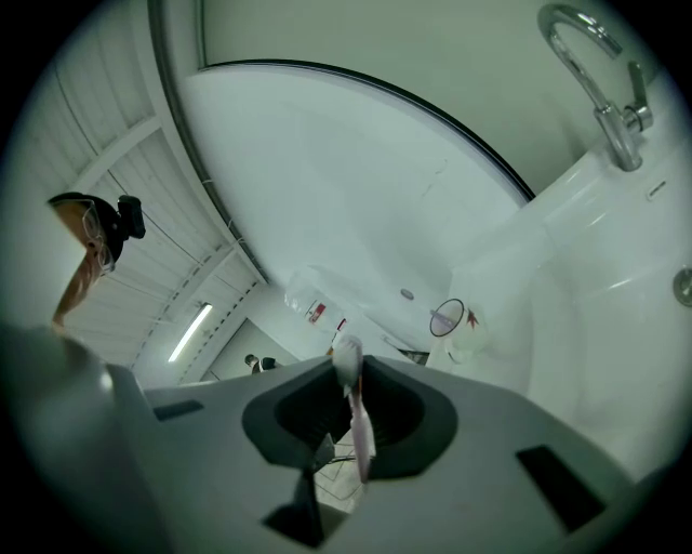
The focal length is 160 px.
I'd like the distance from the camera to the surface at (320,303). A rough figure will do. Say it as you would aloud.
one thousand two hundred thirty-seven millimetres
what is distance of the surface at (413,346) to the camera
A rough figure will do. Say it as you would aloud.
one thousand three hundred eighty millimetres
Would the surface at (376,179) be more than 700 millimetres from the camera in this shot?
no
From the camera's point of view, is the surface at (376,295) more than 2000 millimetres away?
no
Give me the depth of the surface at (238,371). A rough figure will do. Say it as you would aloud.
three thousand twenty-three millimetres
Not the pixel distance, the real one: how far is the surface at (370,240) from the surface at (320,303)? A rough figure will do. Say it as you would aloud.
seven hundred fifty-eight millimetres
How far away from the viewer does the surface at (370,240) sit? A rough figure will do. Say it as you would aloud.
six hundred forty-three millimetres
